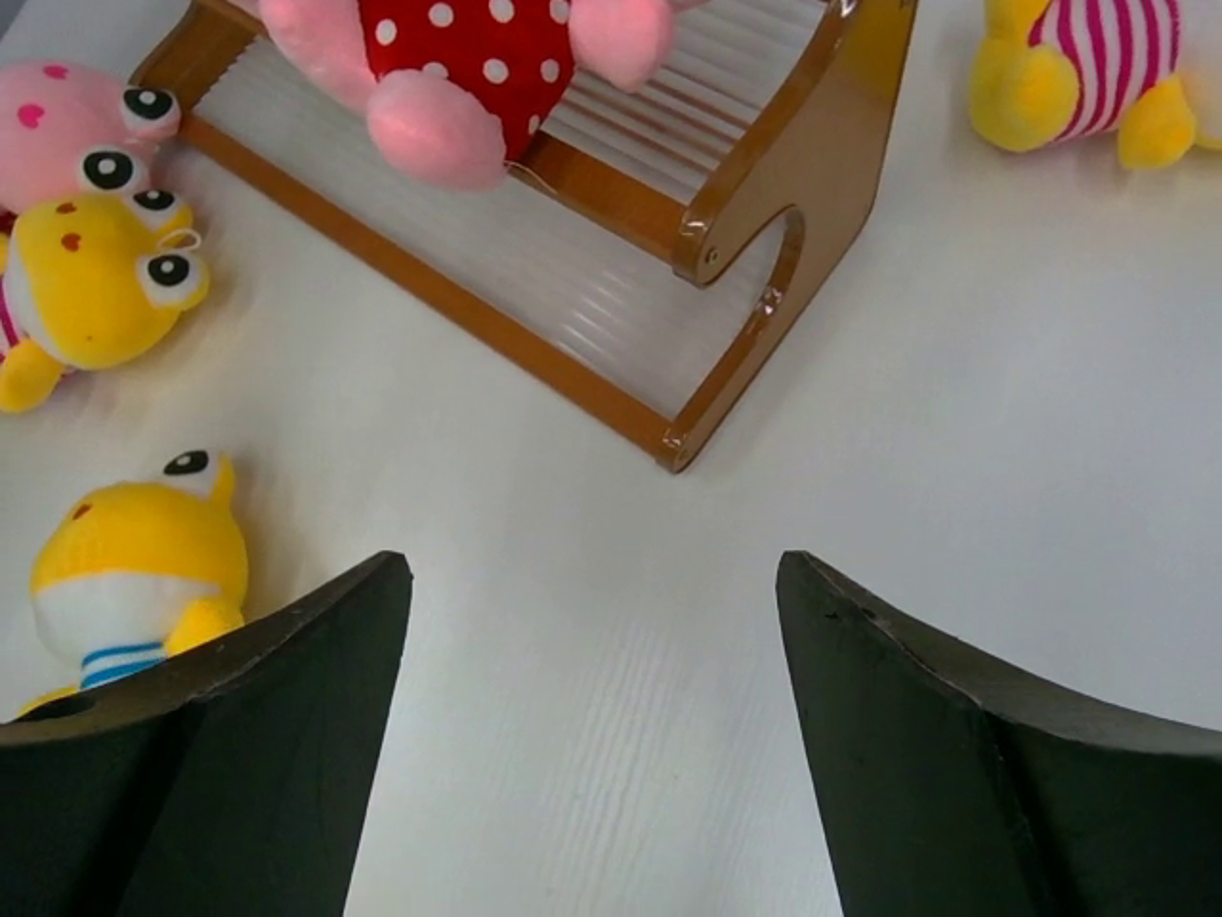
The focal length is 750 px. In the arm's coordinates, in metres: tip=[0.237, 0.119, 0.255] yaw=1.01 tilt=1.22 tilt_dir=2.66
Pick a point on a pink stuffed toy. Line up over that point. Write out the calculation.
Pink stuffed toy: at (455, 81)
Where the gripper would land: (694, 664)
Error right in the picture ≈ -0.055 m
Error up in the picture ≈ 0.168 m
Picture right, in the arm's axes = (cos(yaw), sin(yaw)) = (cos(1.01), sin(1.01)) = (0.532, 0.847)
Picture up, in the arm's axes = (-sin(yaw), cos(yaw)) = (-0.847, 0.532)
Move = error right · picture right + error up · picture up = -0.055 · (0.532, 0.847) + 0.168 · (-0.847, 0.532) = (-0.172, 0.043) m
Target = tip + move = (0.237, 0.119) + (-0.172, 0.043) = (0.065, 0.162) m
Length of the move = √((-0.172)² + 0.043²) = 0.177 m
Already lined up (within 0.02 m)? 0.177 ≥ 0.02, so no
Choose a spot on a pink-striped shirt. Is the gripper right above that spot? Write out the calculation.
Pink-striped shirt: at (1121, 42)
Where the gripper would land: (694, 664)
Error right in the picture ≈ 0.220 m
Error up in the picture ≈ 0.278 m
Picture right, in the arm's axes = (cos(yaw), sin(yaw)) = (cos(1.01), sin(1.01)) = (0.532, 0.847)
Picture up, in the arm's axes = (-sin(yaw), cos(yaw)) = (-0.847, 0.532)
Move = error right · picture right + error up · picture up = 0.220 · (0.532, 0.847) + 0.278 · (-0.847, 0.532) = (-0.118, 0.334) m
Target = tip + move = (0.237, 0.119) + (-0.118, 0.334) = (0.119, 0.453) m
Length of the move = √((-0.118)² + 0.334²) = 0.354 m
Lined up (within 0.02 m)? 0.354 ≥ 0.02, so no
